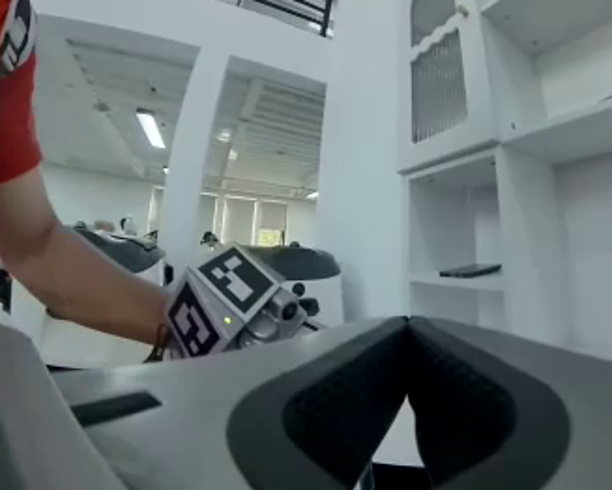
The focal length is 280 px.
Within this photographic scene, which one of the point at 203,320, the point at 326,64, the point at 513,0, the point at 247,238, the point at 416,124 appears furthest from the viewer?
the point at 247,238

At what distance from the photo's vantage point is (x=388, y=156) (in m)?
1.11

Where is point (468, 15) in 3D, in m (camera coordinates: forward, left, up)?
(0.388, -0.305, 0.471)

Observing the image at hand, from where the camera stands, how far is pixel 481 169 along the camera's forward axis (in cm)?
47.4

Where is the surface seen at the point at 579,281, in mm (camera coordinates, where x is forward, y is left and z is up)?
(417, -542, -116)

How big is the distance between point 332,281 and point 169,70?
2.38 metres

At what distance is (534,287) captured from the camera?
39.7 centimetres

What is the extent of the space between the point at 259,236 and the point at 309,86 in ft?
16.27

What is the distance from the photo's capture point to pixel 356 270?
1371mm

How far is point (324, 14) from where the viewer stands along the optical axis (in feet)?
6.68

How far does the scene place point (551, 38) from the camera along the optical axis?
0.36 metres

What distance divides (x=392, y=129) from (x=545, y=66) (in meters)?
0.71

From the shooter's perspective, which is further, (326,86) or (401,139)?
(326,86)

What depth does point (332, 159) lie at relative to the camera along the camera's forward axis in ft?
5.62

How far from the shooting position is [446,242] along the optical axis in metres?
0.65

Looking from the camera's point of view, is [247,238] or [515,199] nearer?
[515,199]

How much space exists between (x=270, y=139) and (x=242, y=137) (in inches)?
13.98

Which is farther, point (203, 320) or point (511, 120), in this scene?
point (511, 120)

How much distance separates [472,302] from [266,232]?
246.07 inches

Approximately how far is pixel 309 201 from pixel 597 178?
6.53m

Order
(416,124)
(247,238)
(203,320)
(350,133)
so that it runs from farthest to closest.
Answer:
(247,238), (350,133), (416,124), (203,320)

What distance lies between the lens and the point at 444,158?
49.2 cm

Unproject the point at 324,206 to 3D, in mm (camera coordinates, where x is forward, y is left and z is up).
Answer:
(1791, -110, 235)
